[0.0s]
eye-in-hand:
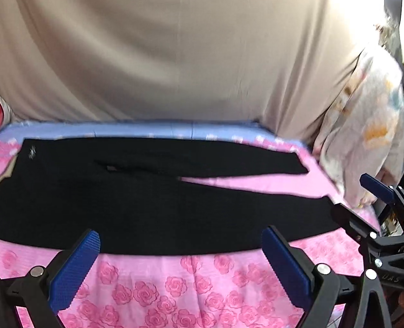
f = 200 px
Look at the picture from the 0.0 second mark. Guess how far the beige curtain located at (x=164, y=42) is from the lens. ~402 millimeters
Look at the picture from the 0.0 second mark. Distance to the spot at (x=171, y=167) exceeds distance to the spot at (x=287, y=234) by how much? ~75 millimeters
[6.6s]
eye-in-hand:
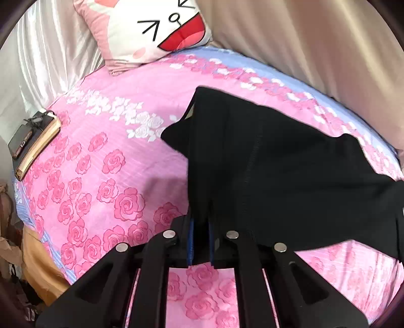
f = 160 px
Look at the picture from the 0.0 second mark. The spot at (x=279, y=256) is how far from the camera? ~91 millimeters
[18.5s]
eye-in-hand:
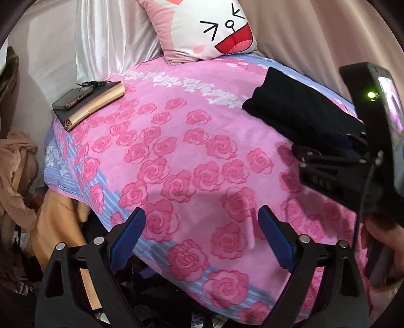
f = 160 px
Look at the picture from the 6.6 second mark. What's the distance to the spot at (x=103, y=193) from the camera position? ~157 millimeters
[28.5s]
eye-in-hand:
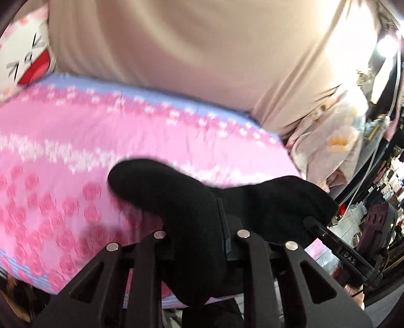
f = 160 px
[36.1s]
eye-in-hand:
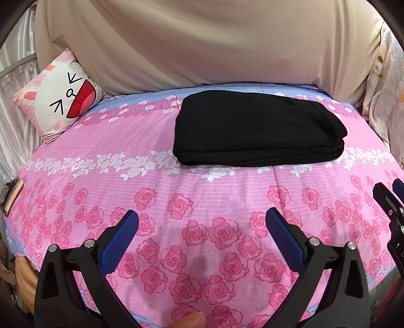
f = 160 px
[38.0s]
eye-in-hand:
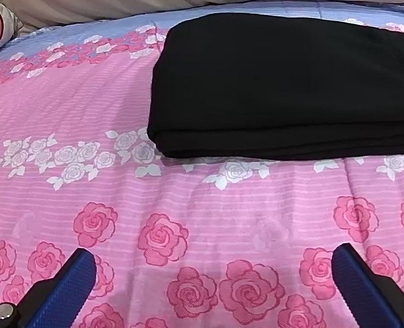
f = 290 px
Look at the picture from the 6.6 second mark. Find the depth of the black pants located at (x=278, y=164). ~197 millimeters
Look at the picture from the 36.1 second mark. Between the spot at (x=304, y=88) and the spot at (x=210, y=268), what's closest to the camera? The spot at (x=210, y=268)
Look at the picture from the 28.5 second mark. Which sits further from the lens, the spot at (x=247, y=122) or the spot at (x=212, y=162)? The spot at (x=247, y=122)
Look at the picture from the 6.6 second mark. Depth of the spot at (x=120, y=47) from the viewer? ~277 millimeters
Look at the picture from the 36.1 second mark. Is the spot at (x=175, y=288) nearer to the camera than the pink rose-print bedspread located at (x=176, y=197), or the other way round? The spot at (x=175, y=288)
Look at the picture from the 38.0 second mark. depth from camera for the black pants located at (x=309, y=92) ~209 millimeters
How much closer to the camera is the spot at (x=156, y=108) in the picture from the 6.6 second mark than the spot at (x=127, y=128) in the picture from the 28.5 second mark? 130 millimeters
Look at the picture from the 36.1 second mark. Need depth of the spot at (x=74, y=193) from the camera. ~220 millimeters
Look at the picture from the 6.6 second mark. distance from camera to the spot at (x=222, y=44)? ~417 millimeters
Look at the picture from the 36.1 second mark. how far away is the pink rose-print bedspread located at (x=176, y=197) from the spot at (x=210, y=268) ~105 millimeters
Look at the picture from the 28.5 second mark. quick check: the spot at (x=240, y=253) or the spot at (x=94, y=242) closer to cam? The spot at (x=240, y=253)
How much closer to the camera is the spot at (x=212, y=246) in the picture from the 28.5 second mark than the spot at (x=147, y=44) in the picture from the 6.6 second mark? 225 millimeters
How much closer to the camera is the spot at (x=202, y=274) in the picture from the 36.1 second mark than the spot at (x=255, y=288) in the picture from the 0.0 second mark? 144 millimeters
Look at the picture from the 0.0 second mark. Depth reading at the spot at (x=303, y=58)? ~505 millimeters
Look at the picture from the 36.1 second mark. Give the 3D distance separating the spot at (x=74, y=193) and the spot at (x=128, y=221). ~230 millimeters
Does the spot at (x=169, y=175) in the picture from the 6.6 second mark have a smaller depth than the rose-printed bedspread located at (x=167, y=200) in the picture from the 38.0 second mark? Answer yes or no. Yes
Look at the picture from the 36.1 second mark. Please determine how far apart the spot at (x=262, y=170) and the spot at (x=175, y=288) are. ~199 millimeters
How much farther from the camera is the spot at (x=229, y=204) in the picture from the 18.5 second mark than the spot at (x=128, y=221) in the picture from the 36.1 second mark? 42 millimeters
